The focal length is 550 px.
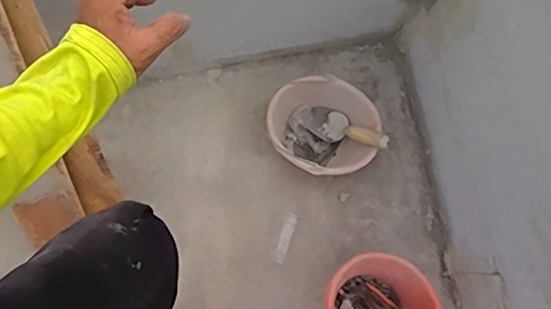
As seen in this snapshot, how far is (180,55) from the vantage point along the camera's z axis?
1.372 metres

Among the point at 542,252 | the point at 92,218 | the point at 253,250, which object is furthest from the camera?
the point at 253,250

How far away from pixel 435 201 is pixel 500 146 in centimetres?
32.8

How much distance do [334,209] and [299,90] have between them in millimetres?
318

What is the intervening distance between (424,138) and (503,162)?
0.363 m

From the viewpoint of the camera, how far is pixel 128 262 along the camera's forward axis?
0.702 m

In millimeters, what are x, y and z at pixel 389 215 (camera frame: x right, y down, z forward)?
(279, 148, 1430)

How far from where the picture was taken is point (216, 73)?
1450mm

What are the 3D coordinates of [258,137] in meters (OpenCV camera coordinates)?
(-0.048, -0.046, 1.426)

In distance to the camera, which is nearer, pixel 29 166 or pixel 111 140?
pixel 29 166

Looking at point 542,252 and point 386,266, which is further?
point 386,266

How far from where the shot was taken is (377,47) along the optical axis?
151.5cm

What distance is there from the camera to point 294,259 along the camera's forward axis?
4.602 ft

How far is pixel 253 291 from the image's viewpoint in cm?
138.4

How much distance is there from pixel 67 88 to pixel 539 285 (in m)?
0.925

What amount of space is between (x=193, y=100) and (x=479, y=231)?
0.741 m

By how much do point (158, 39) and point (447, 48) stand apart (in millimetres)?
951

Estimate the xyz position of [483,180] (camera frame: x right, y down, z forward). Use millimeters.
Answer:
(422, 50, 1195)

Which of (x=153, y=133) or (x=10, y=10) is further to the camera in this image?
(x=153, y=133)

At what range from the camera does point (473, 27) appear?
1.140m

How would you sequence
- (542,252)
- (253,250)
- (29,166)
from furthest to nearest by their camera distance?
(253,250), (542,252), (29,166)

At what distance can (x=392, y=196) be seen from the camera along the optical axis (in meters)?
1.435

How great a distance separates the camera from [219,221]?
1.357 m
